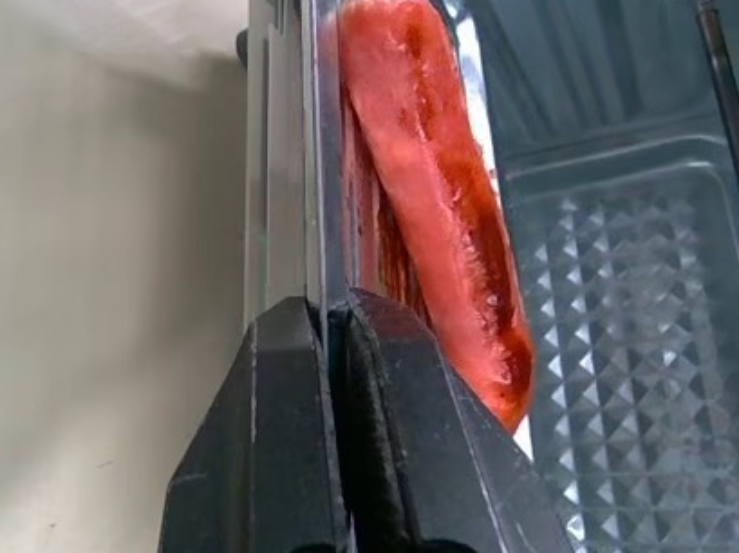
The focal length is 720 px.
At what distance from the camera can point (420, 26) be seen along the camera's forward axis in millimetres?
125

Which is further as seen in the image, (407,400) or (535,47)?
(535,47)

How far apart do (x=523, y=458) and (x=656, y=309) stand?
0.270 metres

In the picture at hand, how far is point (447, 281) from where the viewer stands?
141 mm

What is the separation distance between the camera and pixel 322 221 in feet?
0.334

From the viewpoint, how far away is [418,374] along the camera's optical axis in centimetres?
7.3

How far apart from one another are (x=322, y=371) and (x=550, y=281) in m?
0.303

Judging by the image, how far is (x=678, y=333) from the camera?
1.024 ft

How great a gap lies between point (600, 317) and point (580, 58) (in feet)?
0.369

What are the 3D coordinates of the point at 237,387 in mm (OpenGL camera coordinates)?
(-13, -11, -72)

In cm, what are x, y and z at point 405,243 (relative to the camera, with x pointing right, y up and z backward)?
(0.7, 0.7, -14.1)

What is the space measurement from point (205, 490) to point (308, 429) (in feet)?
0.035

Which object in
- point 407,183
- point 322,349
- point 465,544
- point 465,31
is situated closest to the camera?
point 465,544

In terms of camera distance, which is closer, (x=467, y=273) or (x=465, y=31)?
(x=467, y=273)

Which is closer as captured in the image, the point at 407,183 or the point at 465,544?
the point at 465,544

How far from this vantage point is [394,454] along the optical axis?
6.5 cm

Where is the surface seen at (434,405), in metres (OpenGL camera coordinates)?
(0.006, -0.012, -0.070)

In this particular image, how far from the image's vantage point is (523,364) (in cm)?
15.4

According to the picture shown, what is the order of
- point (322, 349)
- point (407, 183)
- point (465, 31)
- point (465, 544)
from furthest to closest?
point (465, 31)
point (407, 183)
point (322, 349)
point (465, 544)

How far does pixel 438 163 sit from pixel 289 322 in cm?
5.8

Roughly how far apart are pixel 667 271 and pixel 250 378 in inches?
11.34

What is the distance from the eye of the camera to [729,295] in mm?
310

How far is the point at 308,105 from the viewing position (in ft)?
0.370
